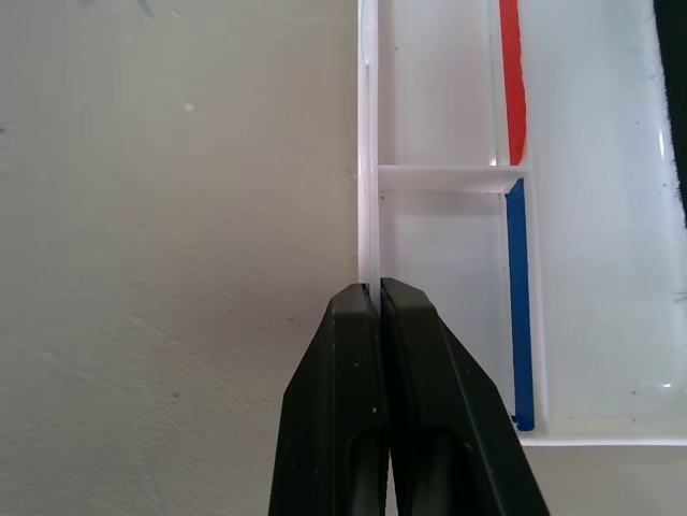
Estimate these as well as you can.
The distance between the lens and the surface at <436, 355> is 67 mm.
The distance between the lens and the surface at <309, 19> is 128 mm.
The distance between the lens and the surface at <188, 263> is 114 mm.
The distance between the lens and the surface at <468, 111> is 120 mm.
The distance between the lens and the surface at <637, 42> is 123 mm.
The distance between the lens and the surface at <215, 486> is 105 mm.
